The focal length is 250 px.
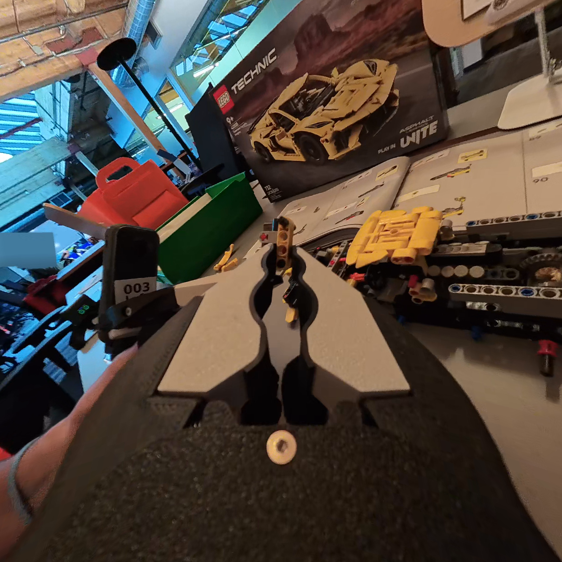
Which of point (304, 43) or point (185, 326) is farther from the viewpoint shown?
point (304, 43)

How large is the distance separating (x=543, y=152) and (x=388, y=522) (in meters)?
0.37

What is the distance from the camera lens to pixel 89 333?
0.67 meters

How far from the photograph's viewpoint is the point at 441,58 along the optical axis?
1.73 m

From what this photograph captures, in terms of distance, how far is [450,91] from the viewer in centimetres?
188.7

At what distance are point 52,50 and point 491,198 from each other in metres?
6.08

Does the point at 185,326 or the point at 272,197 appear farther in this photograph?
the point at 272,197

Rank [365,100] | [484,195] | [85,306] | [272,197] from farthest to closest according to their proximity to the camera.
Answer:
[85,306] → [272,197] → [365,100] → [484,195]

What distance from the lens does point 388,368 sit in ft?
0.23

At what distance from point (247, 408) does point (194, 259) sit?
381 mm

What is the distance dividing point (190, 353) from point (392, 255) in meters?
0.14

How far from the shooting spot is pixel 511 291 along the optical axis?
13.7 cm

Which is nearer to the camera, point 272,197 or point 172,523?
point 172,523

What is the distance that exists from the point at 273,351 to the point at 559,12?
159.57 inches

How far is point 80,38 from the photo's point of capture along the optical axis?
3.85m

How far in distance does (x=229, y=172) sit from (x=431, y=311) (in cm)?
133.4

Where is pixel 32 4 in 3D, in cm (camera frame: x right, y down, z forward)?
(-325.5, -363.9, 325.5)

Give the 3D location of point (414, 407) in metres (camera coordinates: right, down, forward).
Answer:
(0.032, 0.030, 0.060)

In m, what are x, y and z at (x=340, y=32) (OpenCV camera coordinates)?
(0.087, -0.363, 0.352)

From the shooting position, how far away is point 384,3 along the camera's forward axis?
0.31 metres

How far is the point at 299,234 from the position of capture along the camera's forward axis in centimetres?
40.7

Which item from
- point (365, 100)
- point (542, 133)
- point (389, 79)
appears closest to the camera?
point (542, 133)

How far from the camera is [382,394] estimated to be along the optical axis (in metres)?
0.06
